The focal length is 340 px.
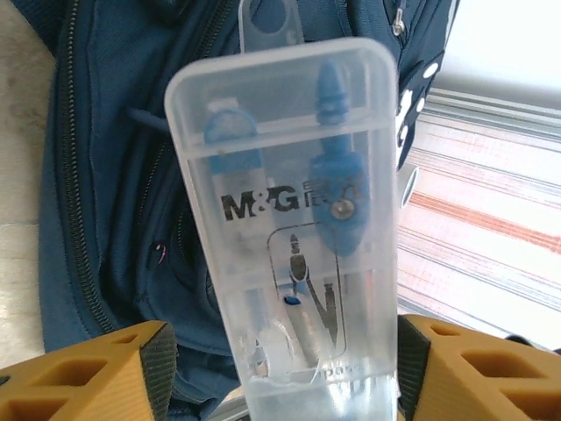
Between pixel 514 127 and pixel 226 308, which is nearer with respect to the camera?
pixel 226 308

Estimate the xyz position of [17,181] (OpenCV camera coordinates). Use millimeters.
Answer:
(-109, -11, 142)

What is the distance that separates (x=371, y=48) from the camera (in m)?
0.064

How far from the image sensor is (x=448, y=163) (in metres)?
0.772

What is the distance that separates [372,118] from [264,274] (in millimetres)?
44

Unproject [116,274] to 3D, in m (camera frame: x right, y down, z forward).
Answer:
(-0.071, 0.029, 0.150)

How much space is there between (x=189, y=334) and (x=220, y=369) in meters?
0.062

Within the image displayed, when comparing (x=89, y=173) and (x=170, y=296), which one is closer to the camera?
(x=89, y=173)

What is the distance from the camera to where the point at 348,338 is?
0.090m

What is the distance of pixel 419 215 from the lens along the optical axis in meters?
0.759

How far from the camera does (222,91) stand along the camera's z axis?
2.63 inches

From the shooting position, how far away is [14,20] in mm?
124

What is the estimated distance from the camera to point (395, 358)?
93 millimetres

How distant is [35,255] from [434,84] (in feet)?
2.995

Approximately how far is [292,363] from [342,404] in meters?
0.021

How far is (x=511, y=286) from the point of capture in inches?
25.84

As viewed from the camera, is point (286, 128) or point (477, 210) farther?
point (477, 210)

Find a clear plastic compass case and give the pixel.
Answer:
(288, 218)
